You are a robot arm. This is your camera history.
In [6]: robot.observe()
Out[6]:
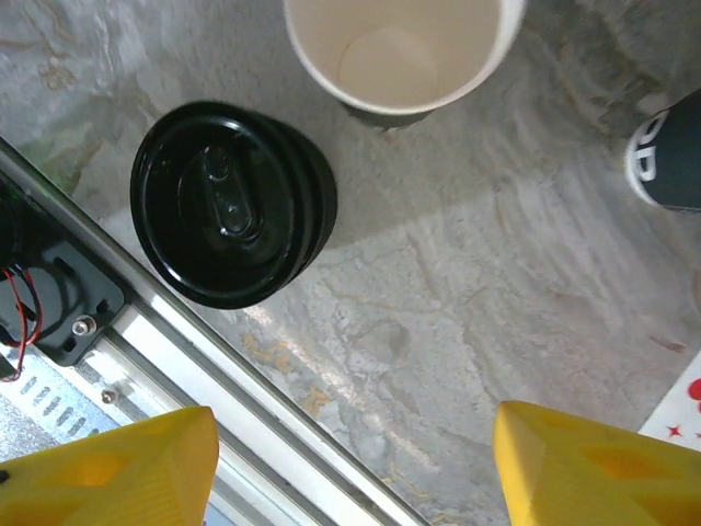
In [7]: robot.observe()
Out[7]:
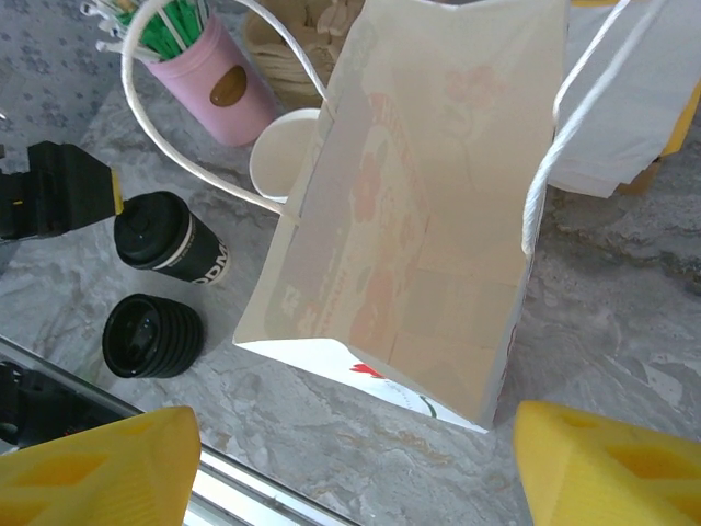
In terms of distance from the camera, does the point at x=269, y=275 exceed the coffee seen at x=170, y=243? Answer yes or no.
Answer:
No.
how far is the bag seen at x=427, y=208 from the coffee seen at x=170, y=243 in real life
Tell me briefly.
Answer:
The distance is about 26.7 cm.
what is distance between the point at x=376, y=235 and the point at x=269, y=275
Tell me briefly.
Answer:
Straight line: 13.2 cm.
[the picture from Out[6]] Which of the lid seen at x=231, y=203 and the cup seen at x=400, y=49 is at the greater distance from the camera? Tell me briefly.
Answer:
It's the cup.
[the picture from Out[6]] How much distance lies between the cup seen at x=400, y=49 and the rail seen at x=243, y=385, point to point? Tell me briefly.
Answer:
~23.6 cm
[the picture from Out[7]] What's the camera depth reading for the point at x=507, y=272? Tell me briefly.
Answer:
42.4 cm from the camera.
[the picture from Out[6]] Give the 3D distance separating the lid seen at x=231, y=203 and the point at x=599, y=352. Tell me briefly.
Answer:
Roughly 24.5 cm.
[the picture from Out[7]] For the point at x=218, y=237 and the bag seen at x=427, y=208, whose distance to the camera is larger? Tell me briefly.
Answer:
The point at x=218, y=237 is more distant.
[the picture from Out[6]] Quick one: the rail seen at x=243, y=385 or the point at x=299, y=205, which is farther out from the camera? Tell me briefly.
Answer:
I think the rail seen at x=243, y=385.
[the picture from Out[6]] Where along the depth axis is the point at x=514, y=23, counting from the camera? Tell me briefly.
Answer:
I'd say 15.2 cm.
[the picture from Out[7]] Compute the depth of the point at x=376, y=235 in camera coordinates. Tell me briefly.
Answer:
Somewhere near 31.8 cm.
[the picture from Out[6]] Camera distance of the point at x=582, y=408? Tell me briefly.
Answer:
About 27.9 cm from the camera.
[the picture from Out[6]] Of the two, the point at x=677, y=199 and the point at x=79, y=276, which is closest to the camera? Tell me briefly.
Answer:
The point at x=677, y=199 is nearer the lens.
